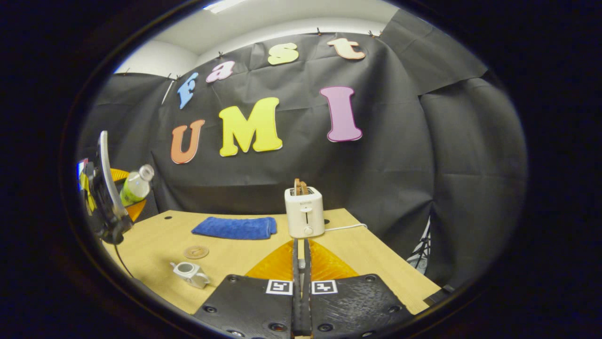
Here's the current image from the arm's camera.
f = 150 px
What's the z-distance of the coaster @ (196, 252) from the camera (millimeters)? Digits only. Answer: 387
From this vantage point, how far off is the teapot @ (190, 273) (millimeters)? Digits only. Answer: 197
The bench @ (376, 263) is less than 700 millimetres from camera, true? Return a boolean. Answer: true
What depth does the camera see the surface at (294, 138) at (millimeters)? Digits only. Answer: 677
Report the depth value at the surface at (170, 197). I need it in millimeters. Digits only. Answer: 864
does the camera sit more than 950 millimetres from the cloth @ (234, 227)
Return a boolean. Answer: false
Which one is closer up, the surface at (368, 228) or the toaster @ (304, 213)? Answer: toaster @ (304, 213)
